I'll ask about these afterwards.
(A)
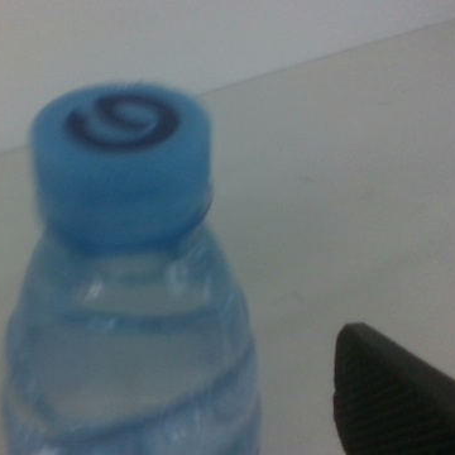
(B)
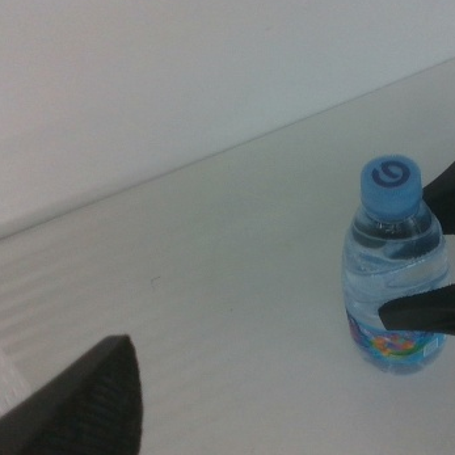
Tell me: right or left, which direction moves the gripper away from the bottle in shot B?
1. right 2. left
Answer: 2. left
